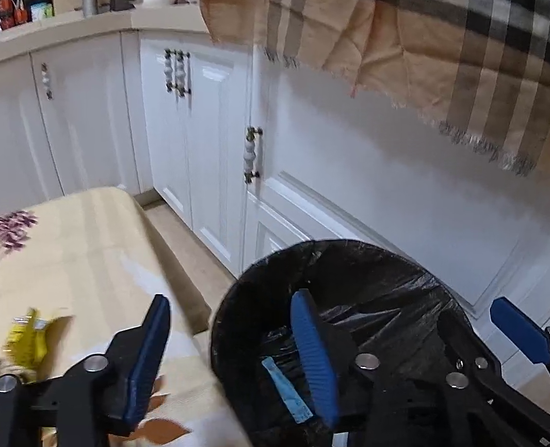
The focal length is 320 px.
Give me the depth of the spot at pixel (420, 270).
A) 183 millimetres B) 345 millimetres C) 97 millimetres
B
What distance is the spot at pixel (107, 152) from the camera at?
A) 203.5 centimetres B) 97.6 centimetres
B
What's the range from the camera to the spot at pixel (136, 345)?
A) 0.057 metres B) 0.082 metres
B
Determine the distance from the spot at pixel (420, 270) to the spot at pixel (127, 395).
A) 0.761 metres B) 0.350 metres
B
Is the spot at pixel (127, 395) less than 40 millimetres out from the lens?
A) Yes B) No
B
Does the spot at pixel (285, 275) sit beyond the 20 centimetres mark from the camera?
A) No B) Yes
B
